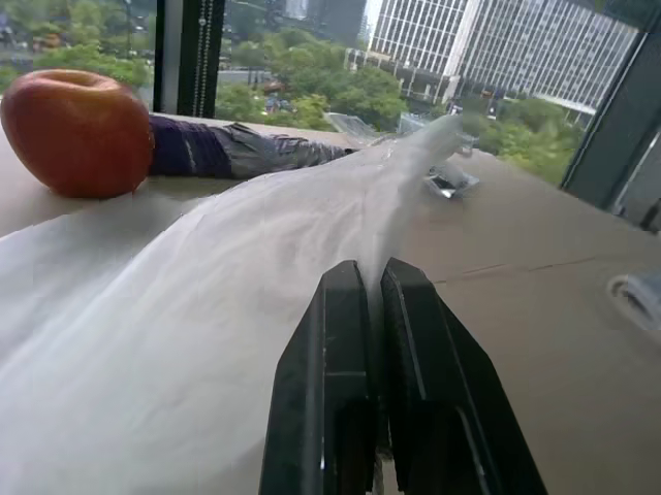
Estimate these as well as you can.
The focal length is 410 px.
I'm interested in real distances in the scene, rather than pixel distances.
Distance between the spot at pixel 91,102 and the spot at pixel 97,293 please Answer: 14.2 cm
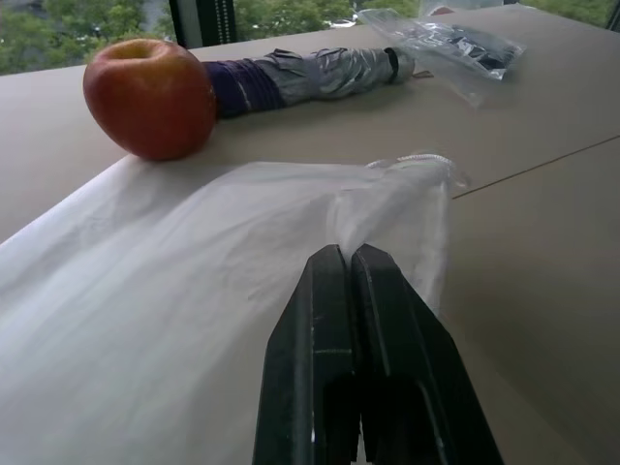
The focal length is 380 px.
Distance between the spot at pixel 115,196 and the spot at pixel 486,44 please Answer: 43.0 cm
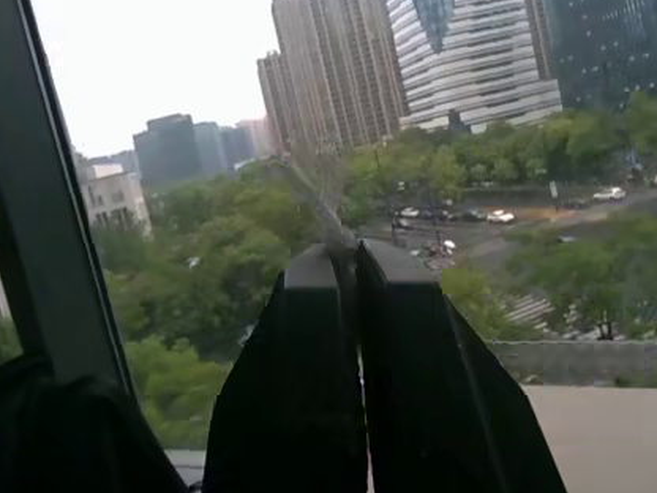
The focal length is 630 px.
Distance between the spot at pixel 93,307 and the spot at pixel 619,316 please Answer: 88.2 cm
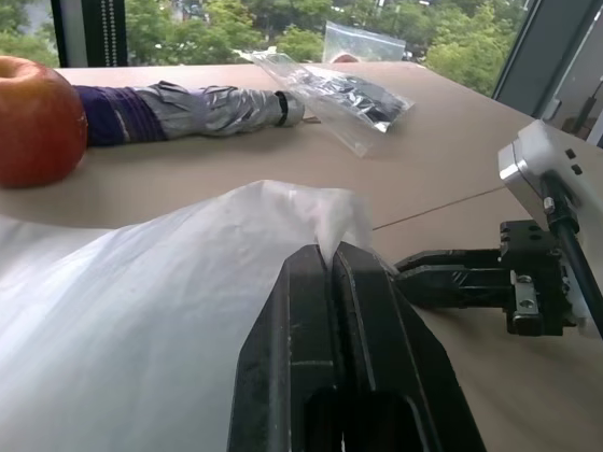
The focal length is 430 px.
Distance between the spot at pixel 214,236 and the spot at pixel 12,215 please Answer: 20.8 cm
